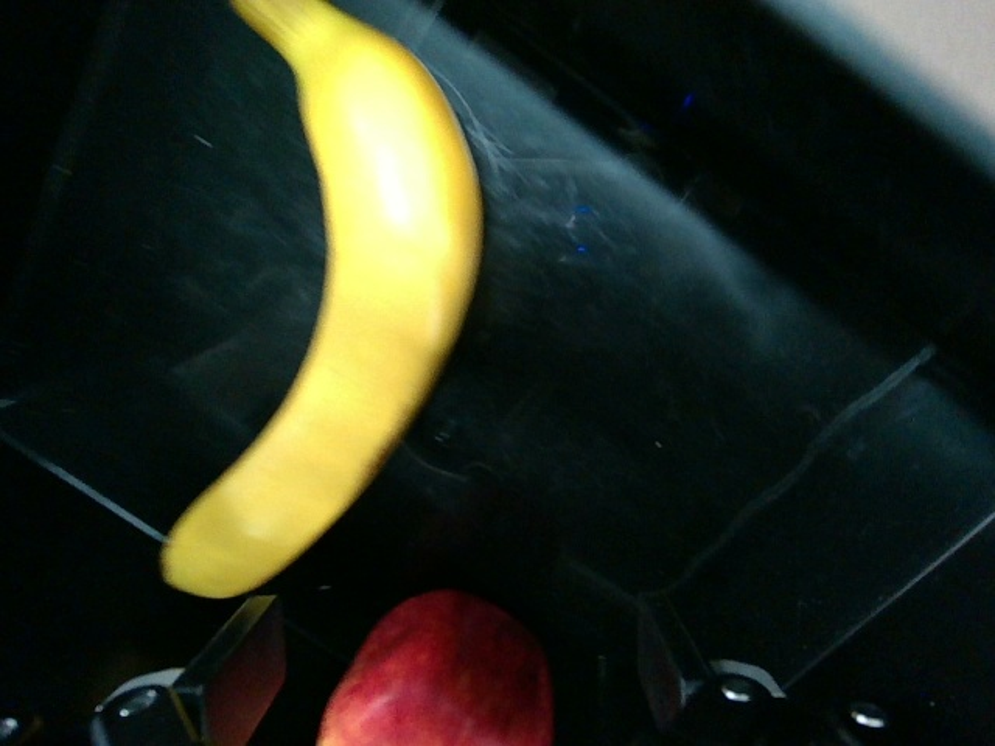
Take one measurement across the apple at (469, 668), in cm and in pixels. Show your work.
Real size ≈ 6.4 cm
Opposite edges: (350, 668), (548, 668)
Size in the image = 548 − 350 = 198 px
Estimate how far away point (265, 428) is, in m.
0.211
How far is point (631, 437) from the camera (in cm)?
19.1
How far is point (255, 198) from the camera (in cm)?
18.5
